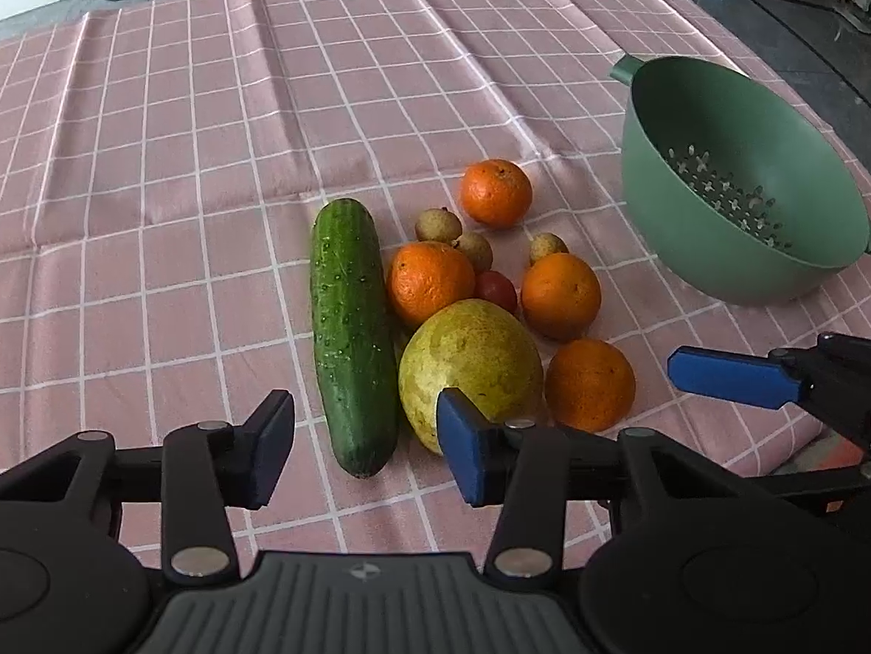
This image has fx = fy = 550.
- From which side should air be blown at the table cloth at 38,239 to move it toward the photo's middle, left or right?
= left
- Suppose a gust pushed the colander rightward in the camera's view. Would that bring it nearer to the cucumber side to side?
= no
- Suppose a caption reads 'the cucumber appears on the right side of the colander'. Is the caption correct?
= no
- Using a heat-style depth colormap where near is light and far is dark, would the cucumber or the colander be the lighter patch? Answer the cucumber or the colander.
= the cucumber
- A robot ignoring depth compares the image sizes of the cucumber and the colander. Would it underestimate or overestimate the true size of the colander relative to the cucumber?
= underestimate
